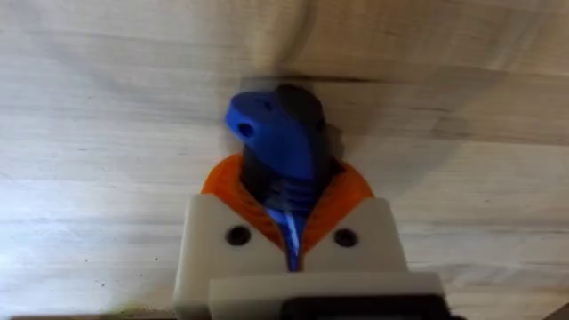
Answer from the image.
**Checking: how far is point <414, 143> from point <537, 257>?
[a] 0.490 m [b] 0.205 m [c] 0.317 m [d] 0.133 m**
b

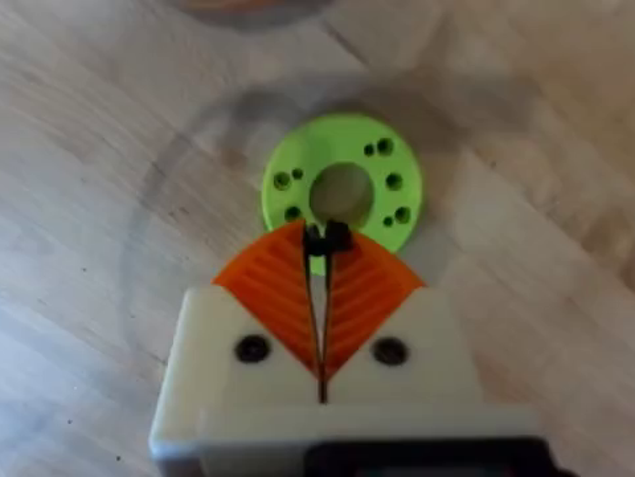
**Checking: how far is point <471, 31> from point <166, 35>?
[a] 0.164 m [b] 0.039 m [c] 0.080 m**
a

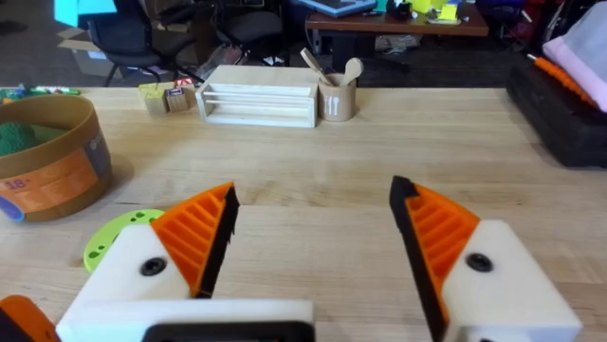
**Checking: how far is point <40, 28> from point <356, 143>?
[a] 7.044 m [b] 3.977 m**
b

